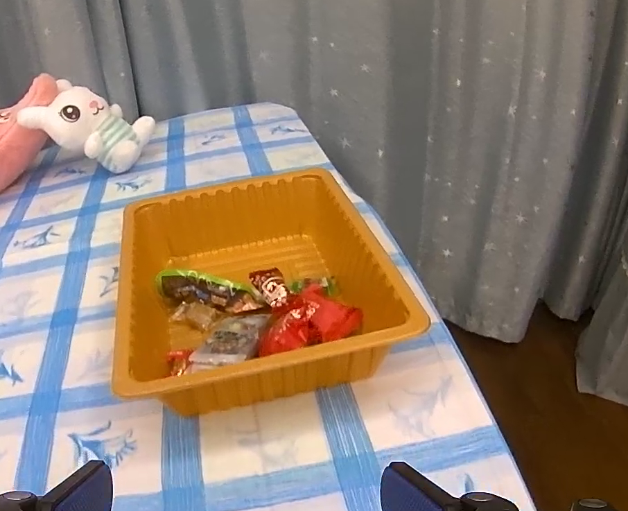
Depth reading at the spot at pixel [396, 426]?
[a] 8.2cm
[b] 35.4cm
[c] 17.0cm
[b] 35.4cm
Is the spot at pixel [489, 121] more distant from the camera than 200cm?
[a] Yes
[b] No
[b] No
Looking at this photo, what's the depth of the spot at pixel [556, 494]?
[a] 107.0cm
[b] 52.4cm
[a] 107.0cm
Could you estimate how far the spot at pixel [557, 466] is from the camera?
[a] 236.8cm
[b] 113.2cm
[b] 113.2cm
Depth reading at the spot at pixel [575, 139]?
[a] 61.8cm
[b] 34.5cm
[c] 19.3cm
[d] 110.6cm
[d] 110.6cm
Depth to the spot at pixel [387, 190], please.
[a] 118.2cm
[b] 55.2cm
[a] 118.2cm
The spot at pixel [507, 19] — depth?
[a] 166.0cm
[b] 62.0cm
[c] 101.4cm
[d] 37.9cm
[c] 101.4cm
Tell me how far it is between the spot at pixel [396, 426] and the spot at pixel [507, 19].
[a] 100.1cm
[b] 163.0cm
[a] 100.1cm
